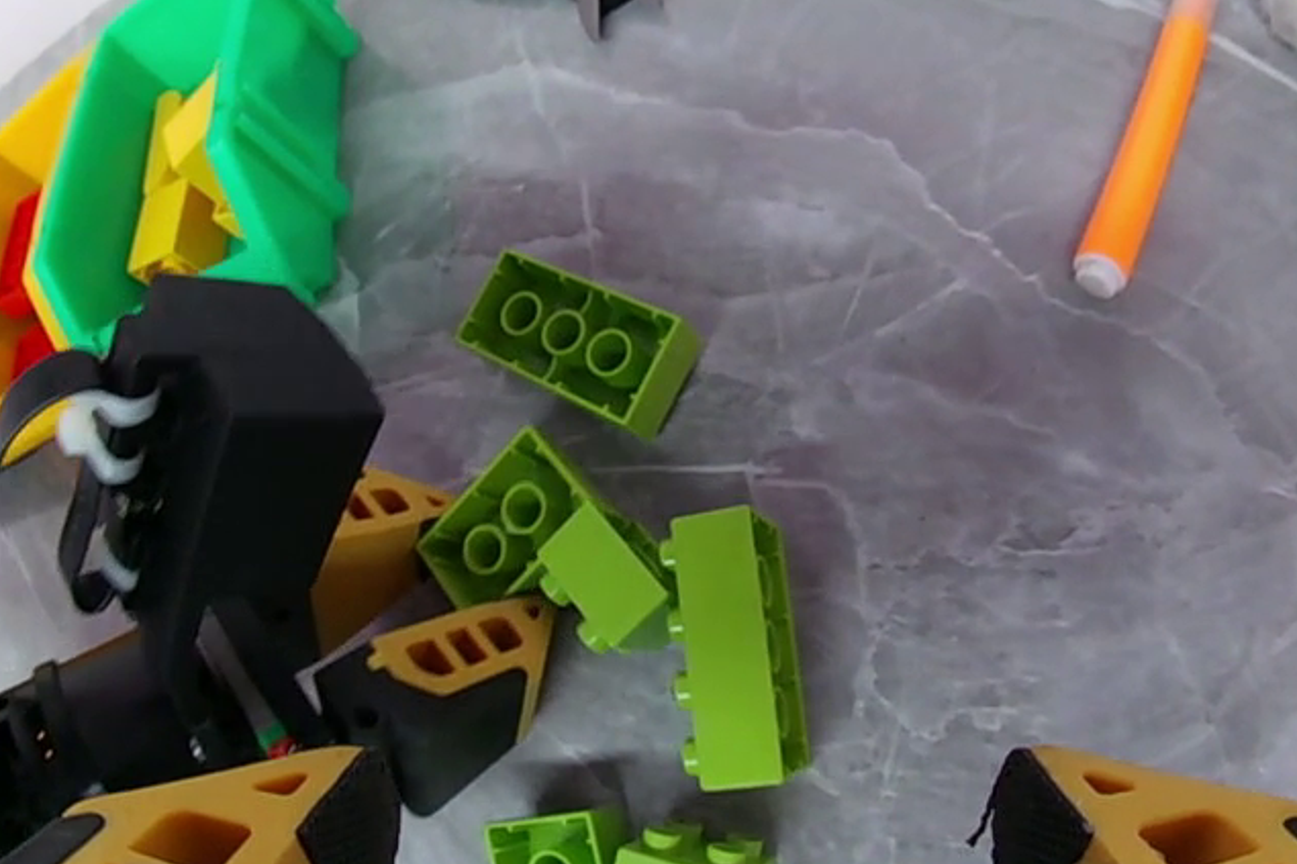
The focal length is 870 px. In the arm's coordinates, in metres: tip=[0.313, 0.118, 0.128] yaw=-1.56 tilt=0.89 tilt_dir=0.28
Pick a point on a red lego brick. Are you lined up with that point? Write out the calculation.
Red lego brick: at (9, 286)
Where the gripper would land, going straight down: (851, 738)
Gap right in the picture ≈ -0.386 m
Gap up in the picture ≈ 0.177 m
Picture right, in the arm's axes = (cos(yaw), sin(yaw)) = (cos(-1.56), sin(-1.56)) = (0.011, -1.000)
Picture up, in the arm's axes = (-sin(yaw), cos(yaw)) = (1.000, 0.011)
Move = gap right · picture right + gap up · picture up = -0.386 · (0.011, -1.000) + 0.177 · (1.000, 0.011) = (0.173, 0.388) m
Target = tip + move = (0.313, 0.118) + (0.173, 0.388) = (0.486, 0.506) m
Length of the move = √(0.173² + 0.388²) = 0.425 m
Lined up (within 0.02 m)? 0.425 ≥ 0.02, so no
